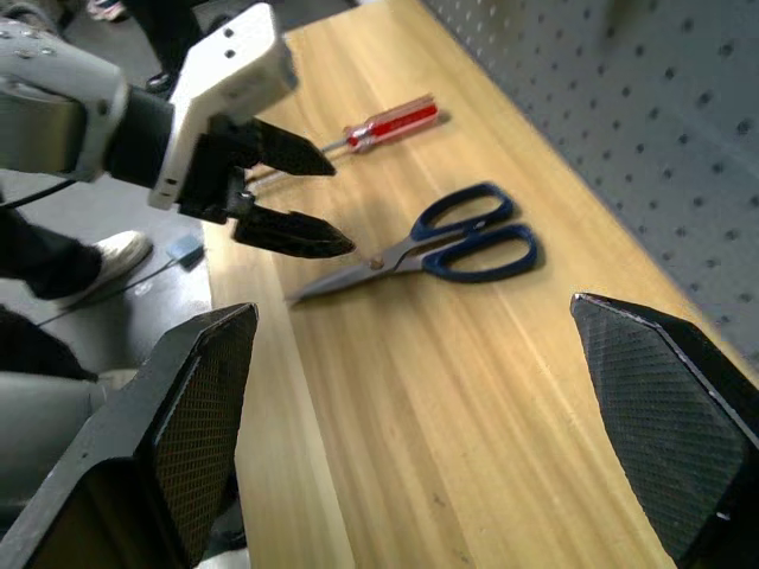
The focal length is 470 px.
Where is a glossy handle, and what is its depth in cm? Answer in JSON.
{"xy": [435, 261], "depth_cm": 32.1}
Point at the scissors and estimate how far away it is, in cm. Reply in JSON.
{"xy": [459, 237], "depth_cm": 33.5}
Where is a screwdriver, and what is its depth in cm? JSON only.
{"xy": [415, 115], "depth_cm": 40.9}
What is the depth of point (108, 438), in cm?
5.9
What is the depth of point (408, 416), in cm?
27.4
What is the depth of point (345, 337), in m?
0.312
